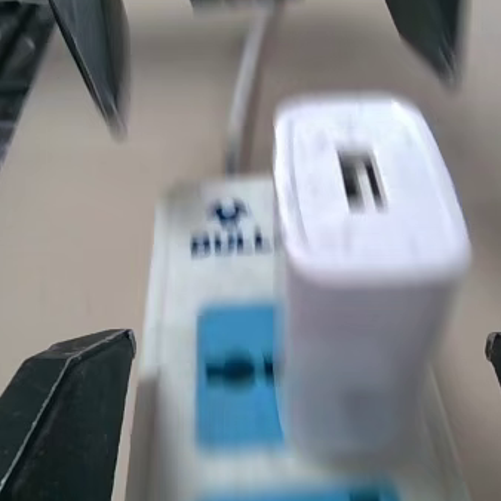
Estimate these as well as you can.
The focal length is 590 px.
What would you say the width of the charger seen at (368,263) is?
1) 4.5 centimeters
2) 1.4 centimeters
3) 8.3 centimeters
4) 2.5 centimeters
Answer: 4
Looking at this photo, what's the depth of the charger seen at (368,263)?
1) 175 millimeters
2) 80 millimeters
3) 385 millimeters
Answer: 2
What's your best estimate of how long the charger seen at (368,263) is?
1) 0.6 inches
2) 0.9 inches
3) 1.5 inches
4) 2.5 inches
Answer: 4
